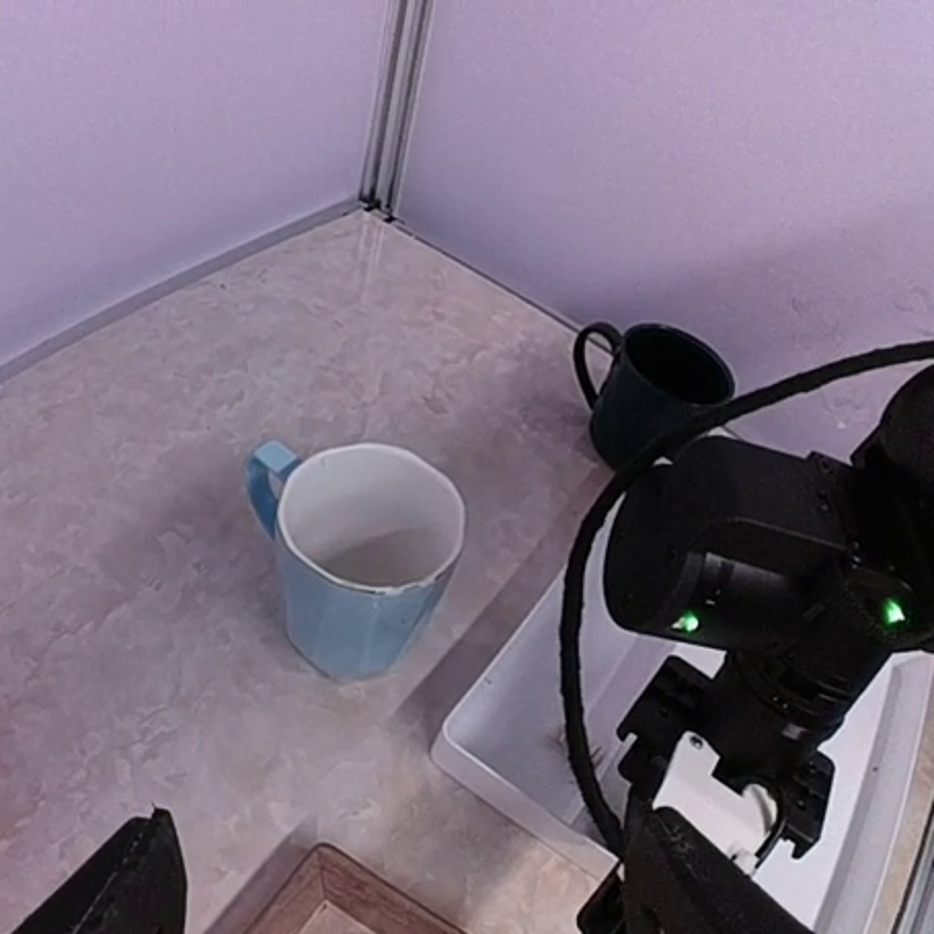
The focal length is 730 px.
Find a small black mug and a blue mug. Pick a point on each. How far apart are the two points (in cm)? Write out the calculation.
Small black mug: pixel (647, 388), depth ≈ 45.8 cm
Blue mug: pixel (364, 518), depth ≈ 36.3 cm
Offset in the image plane ≈ 20.1 cm
Depth offset = 45.8 − 36.3 = 9.5 cm
Total distance = √(offset in the image plane² + depth offset²) = √(20.1² + 9.5²) = 22.2 cm
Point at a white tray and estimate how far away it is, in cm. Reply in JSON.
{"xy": [501, 737], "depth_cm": 37.2}
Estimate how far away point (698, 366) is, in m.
0.499
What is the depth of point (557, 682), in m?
0.397
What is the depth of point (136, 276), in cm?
58.5
